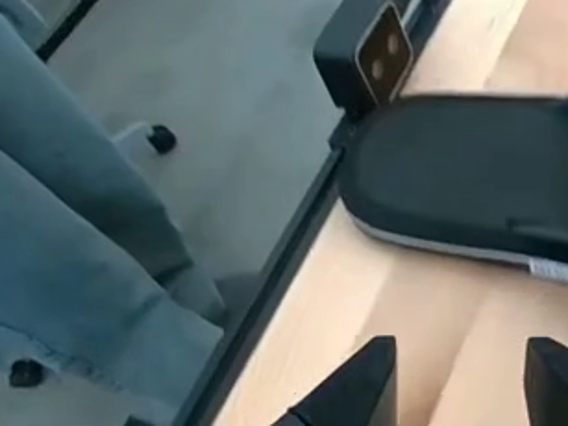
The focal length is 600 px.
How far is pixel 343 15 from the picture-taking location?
309mm

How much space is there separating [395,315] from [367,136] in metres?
0.09

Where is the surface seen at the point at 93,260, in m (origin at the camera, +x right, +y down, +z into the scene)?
(-0.253, 0.067, 0.875)

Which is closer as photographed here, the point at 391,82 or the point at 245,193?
the point at 391,82

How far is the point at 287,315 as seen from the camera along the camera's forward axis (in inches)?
11.74

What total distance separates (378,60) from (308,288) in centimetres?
12.1

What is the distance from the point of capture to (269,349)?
292 millimetres

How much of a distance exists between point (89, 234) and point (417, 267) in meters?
0.68

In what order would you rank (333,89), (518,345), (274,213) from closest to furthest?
(518,345) < (333,89) < (274,213)

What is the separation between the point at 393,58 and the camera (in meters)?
0.32

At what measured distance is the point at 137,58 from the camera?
175.9cm

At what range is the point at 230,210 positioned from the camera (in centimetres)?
136.5

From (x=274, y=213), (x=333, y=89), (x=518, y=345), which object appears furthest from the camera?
(x=274, y=213)

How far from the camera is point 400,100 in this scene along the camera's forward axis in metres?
0.31

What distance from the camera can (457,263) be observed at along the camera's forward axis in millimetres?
276

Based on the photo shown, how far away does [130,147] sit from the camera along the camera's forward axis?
5.047ft

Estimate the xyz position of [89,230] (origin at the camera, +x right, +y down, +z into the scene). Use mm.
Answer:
(-259, 27, 884)

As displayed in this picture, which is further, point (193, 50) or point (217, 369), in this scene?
point (193, 50)

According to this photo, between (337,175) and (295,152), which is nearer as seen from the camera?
(337,175)

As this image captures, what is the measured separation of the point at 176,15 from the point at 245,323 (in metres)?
1.62

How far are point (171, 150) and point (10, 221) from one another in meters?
0.77

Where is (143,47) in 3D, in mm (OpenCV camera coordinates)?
(-371, -450, 1778)

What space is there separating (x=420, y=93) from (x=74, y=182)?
682 millimetres
